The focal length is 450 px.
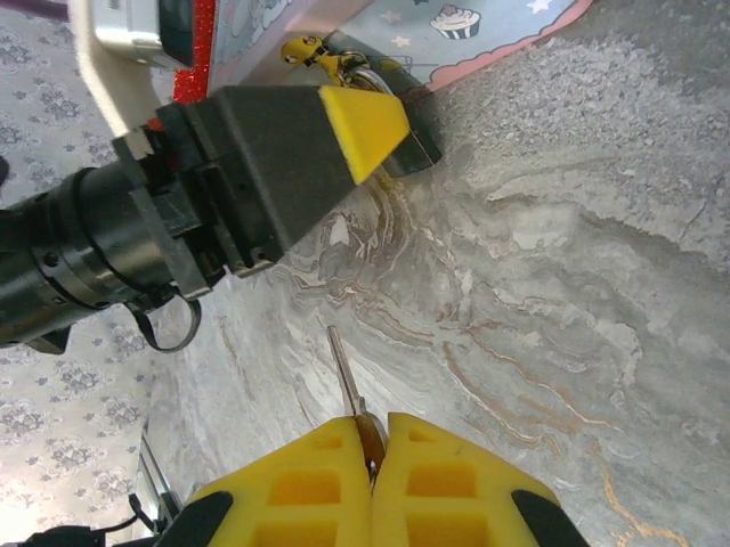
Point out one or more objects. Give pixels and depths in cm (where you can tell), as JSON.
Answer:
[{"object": "key", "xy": [345, 370]}, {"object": "padlock", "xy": [413, 150], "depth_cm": 19.1}]

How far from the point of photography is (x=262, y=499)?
0.063 meters

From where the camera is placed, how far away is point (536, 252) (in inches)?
5.93

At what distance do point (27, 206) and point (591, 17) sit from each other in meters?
0.218

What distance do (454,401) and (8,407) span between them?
713mm

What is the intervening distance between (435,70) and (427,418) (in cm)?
14.8

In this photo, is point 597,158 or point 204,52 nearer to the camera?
point 597,158

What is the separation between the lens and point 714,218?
0.360 ft

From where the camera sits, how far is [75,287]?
0.178m

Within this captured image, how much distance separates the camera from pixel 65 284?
17.6 cm

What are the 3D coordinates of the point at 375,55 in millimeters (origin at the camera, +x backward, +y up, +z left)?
(-188, 93, -4)

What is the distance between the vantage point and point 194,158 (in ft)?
0.503

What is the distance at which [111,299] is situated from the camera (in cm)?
18.8

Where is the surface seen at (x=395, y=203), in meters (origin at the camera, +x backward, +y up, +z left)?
(-0.219, 0.035, -0.014)

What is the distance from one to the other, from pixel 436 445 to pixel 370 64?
16.6 centimetres

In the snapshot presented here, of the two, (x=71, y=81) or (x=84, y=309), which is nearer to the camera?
(x=84, y=309)

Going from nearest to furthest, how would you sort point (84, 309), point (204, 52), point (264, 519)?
point (264, 519) → point (84, 309) → point (204, 52)

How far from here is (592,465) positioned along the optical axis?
12.9cm
